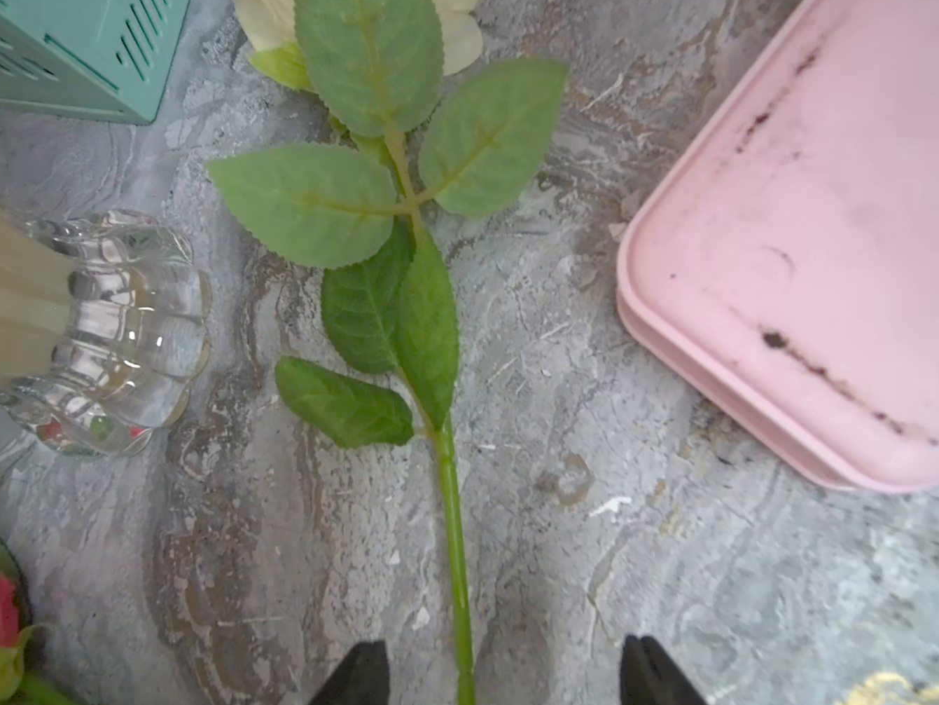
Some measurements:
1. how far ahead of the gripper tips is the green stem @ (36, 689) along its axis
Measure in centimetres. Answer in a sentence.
Depth-wise, along the approach, the green stem @ (36, 689) lies in front of the fingers by 4.0 cm.
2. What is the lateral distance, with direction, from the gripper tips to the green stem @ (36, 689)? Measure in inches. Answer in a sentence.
The off-center distance of the green stem @ (36, 689) from the gripper centerline is 6.4 in to the left.
